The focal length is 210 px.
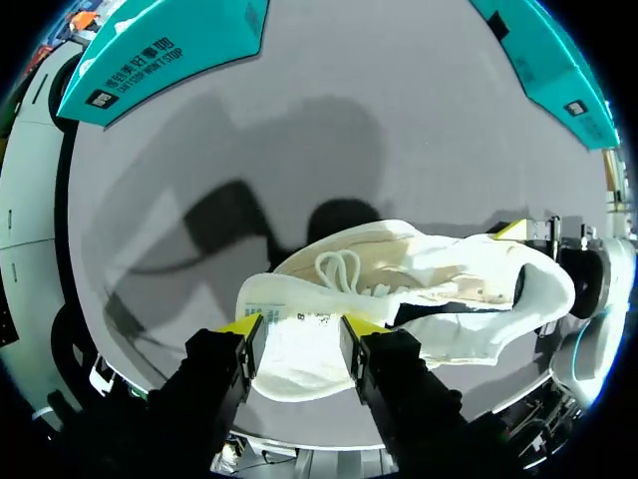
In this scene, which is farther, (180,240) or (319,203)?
(180,240)

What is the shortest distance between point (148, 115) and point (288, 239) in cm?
30.0

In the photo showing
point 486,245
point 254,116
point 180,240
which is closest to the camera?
point 486,245

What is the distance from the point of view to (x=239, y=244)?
0.696ft

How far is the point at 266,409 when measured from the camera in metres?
0.243

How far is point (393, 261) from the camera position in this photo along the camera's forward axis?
176mm

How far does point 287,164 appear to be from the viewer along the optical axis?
0.195 m

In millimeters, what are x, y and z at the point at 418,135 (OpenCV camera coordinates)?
(107, -102, 173)

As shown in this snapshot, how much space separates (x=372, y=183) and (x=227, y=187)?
0.146 m

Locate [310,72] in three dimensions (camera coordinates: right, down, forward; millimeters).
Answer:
(0, -179, 178)

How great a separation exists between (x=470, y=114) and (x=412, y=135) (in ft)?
0.301

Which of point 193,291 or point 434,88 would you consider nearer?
point 434,88

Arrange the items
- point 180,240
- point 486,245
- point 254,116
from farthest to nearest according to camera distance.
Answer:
point 180,240, point 254,116, point 486,245

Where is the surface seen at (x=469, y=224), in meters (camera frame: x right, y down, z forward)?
(0.167, -0.014, 0.176)

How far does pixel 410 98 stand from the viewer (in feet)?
0.549

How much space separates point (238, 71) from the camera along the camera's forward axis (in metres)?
0.187

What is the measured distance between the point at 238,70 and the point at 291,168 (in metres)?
0.154

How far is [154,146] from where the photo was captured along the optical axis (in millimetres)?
215

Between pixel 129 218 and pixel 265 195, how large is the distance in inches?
9.37

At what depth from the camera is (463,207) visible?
0.175 metres

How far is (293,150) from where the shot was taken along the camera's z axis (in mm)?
193

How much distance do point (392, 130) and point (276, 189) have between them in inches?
5.07

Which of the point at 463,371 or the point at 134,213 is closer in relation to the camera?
the point at 463,371
